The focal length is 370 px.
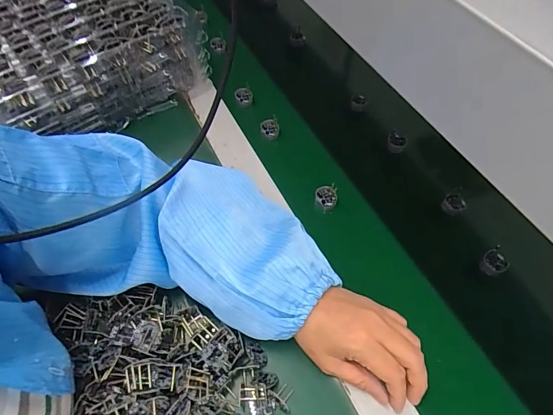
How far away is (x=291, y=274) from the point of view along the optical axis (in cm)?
34.5

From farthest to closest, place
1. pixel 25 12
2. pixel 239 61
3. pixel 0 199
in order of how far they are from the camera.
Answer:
pixel 239 61 > pixel 25 12 > pixel 0 199

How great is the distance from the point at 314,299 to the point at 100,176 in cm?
23.2

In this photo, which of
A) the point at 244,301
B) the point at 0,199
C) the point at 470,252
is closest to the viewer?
the point at 0,199

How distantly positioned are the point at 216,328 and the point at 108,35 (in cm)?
40.6

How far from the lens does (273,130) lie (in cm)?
54.4

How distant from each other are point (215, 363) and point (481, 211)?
0.350 m

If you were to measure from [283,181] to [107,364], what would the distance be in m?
0.285

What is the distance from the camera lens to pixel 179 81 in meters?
0.568

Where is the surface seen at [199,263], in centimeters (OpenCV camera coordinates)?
(-7.0, 5.0, 34.0)

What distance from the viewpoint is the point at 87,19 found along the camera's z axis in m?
0.519

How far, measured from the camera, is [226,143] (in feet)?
1.705

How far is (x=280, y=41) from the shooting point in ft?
2.868

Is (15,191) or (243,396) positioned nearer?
(15,191)

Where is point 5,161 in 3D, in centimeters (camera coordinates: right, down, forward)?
(-19.6, -3.4, 27.2)

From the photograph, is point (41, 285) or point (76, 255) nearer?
point (76, 255)

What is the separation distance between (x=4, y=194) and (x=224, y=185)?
217mm

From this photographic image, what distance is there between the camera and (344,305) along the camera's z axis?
13.59 inches

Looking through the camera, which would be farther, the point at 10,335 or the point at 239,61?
the point at 239,61

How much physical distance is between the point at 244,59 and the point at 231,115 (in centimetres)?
17.6

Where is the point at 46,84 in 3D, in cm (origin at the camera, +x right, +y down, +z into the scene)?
(-28.3, -15.2, 46.1)

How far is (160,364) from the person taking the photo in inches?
13.40

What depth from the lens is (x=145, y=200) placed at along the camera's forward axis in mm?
361
